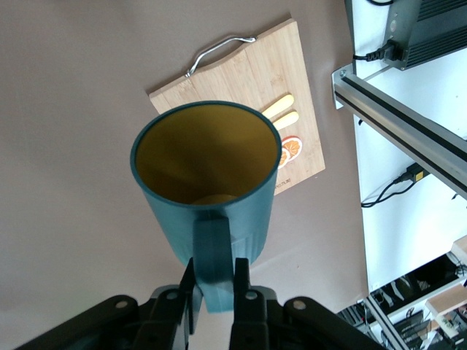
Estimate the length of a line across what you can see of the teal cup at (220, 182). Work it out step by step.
Physical size ~ 10.8 cm
Opposite edges: (181, 106), (258, 255)
Size in pixels = sqrt((258 - 181)**2 + (255 - 106)**2) = 168 px
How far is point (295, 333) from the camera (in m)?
0.10
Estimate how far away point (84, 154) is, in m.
0.45
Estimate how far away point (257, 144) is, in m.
0.18
